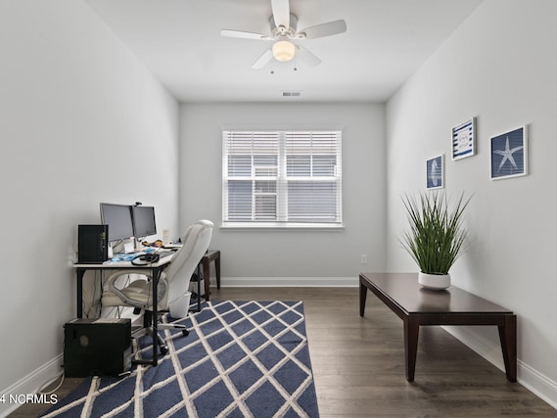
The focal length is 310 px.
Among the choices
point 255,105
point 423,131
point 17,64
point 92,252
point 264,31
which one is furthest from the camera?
point 255,105

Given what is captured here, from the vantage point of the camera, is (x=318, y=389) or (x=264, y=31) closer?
(x=318, y=389)

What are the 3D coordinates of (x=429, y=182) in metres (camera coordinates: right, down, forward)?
(1.59, -0.28, 3.26)

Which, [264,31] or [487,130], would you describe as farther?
[264,31]

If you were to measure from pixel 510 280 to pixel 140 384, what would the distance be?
2539mm

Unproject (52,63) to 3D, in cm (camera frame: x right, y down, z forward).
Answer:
(-152, -98, 213)

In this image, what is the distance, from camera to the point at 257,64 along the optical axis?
295 cm

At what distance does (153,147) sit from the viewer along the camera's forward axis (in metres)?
3.72

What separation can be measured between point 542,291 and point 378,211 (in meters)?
2.77

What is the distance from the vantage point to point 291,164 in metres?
4.65

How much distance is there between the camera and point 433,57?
10.5ft

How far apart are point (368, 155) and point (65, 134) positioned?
12.2ft

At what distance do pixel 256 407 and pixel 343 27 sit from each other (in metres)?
2.63

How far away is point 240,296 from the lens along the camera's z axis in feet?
13.2

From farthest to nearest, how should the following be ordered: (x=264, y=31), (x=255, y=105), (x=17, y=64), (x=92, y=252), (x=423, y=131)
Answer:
1. (x=255, y=105)
2. (x=423, y=131)
3. (x=264, y=31)
4. (x=92, y=252)
5. (x=17, y=64)

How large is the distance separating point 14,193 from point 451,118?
11.0ft

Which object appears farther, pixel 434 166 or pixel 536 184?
pixel 434 166

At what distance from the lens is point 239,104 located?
463 cm

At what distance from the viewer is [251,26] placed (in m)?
2.76

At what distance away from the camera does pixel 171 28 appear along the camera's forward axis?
109 inches

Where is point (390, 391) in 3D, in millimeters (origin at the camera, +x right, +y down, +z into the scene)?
(692, 1127, 1923)

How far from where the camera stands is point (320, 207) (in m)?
4.63

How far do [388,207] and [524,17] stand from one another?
9.06 feet
